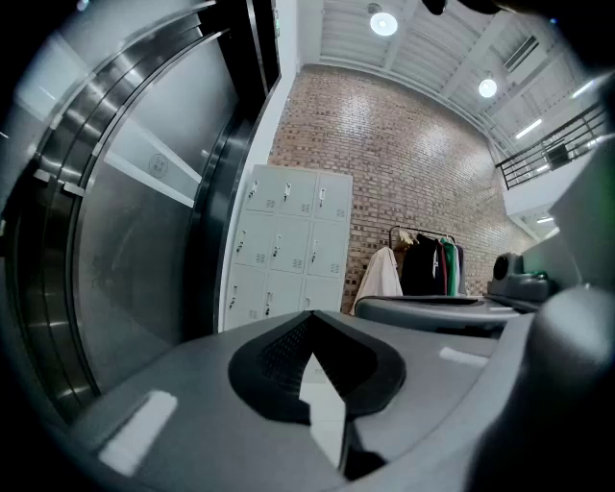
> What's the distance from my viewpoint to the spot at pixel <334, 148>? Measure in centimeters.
166.2
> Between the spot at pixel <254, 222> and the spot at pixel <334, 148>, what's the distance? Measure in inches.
56.4
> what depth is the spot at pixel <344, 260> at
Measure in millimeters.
1094
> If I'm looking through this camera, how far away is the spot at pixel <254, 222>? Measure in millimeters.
1102
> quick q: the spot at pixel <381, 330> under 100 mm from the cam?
Yes.
